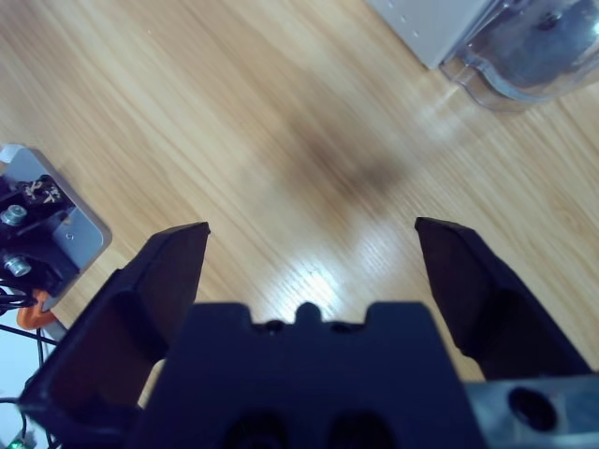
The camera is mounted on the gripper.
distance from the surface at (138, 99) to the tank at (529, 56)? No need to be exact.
0.26 meters.
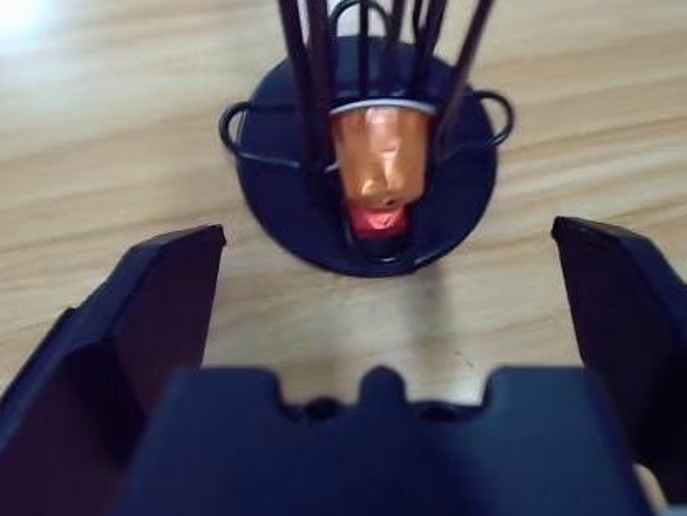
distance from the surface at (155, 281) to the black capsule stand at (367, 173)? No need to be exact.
0.06 meters.
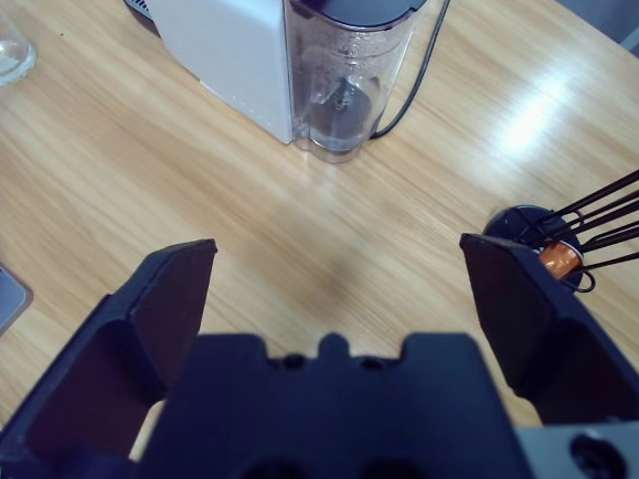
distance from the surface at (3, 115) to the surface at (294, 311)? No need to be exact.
0.37 meters.
